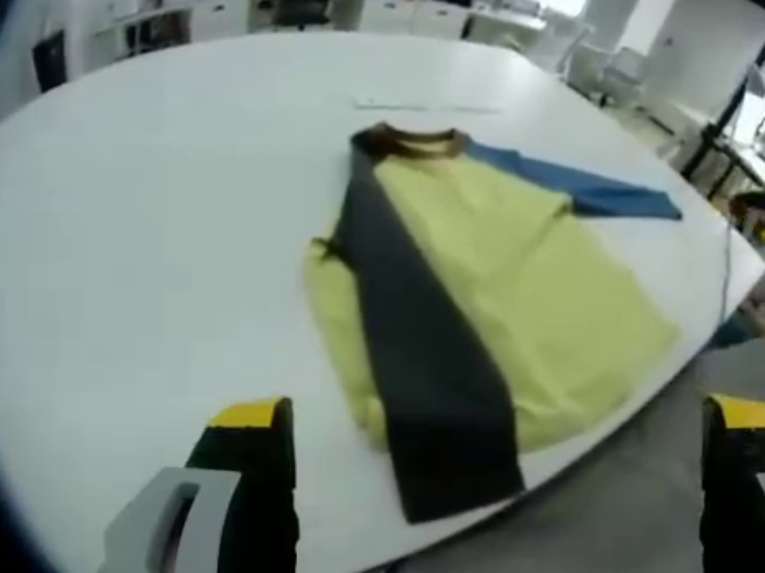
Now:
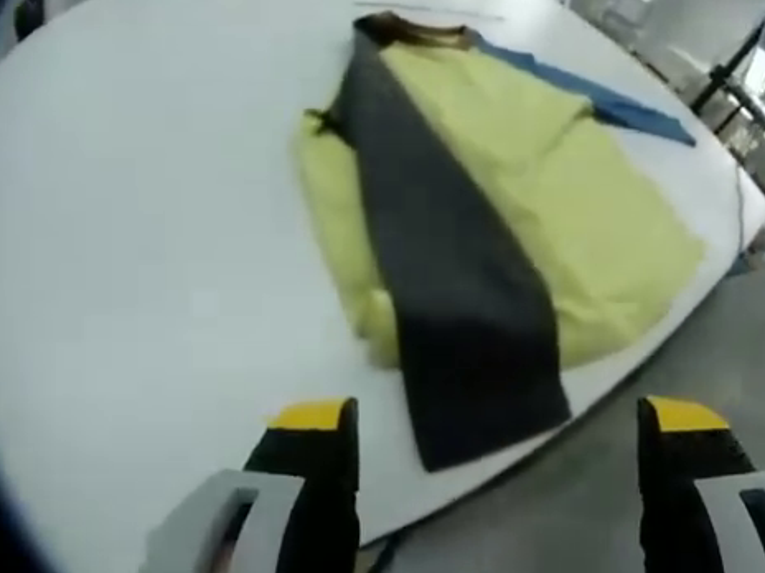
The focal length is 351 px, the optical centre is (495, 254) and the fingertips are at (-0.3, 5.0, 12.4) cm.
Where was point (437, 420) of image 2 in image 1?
[418, 489]
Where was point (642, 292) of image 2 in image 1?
[604, 383]
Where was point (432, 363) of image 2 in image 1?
[415, 450]
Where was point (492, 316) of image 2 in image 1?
[461, 418]
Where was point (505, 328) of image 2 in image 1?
[471, 426]
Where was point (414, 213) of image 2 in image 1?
[403, 333]
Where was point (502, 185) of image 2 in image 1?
[478, 300]
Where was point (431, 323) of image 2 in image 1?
[412, 422]
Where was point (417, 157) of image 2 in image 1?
[406, 280]
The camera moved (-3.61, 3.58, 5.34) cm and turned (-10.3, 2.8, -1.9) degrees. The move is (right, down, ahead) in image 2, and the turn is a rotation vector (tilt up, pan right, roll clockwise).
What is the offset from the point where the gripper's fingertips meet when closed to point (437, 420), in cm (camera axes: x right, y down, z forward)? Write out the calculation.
Same point in image 1: (418, 489)
Lens distortion: too large to triangulate
Depth ≈ 15.1 cm
Right of the camera ≈ -2.7 cm
Down from the camera ≈ 7.9 cm
From the fingertips = (right, down, depth) − fingertips = (-2.7, 7.9, 15.1) − (-0.3, 5.0, 12.4) = (-2.4, 2.9, 2.7) cm
Between the fingers? no
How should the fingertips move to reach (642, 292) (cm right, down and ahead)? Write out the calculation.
Same point in image 1: (604, 383)
Lens distortion: small
With the camera's turn undone = (604, 383) rotated by (10.3, -2.8, 1.9) degrees = (578, 317)
Parallax in x = 578 − 642 = -64 px
Pixels from centre = 578 − 495 = 83 px
Depth = (focal length × move right − pixels from centre × move ahead) / parallax = (351 × (-3.61) − 83 × 5.34) / (-64) = (-1267.11 − 443.22) / (-64) = -1710.33 / (-64) = 26.7 cm
Right of the camera ≈ 12.0 cm
Down from the camera ≈ 3.1 cm
From the fingertips = (right, down, depth) − fingertips = (12.0, 3.1, 26.7) − (-0.3, 5.0, 12.4) = (12.3, -1.9, 14.3) cm
Between the fingers? no
